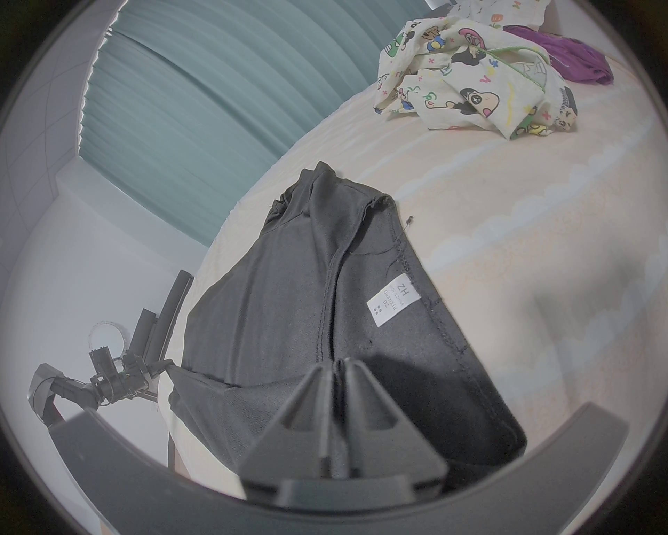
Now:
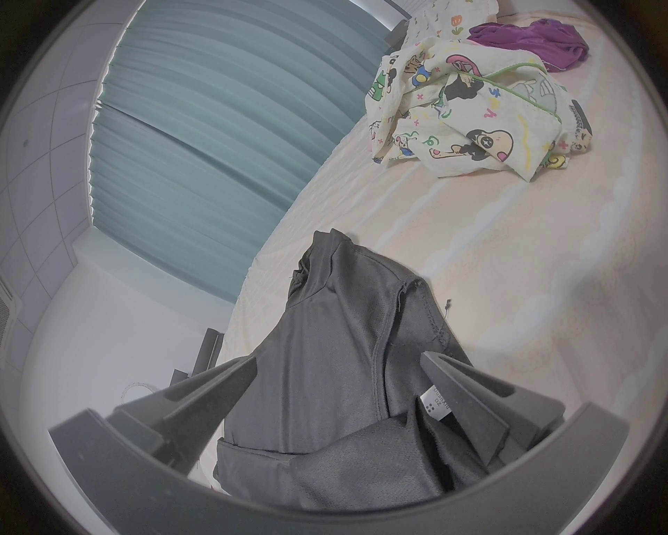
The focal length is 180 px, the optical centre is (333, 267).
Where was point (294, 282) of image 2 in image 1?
[273, 211]
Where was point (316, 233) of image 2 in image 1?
[304, 171]
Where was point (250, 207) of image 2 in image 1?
[243, 149]
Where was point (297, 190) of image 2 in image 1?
[294, 139]
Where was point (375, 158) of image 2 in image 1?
[376, 108]
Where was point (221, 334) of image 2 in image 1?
[193, 277]
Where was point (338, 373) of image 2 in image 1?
[295, 285]
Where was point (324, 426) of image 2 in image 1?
[273, 337]
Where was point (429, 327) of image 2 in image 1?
[389, 238]
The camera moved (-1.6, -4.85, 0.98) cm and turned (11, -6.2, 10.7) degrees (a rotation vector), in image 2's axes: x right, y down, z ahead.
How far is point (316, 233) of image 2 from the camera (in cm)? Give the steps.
Same point in image 1: (304, 171)
Lens distortion: too large to triangulate
Estimated depth ~ 37.2 cm
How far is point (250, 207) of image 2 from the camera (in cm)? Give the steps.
Same point in image 1: (243, 149)
Lens distortion: too large to triangulate
Estimated depth ~ 148.7 cm
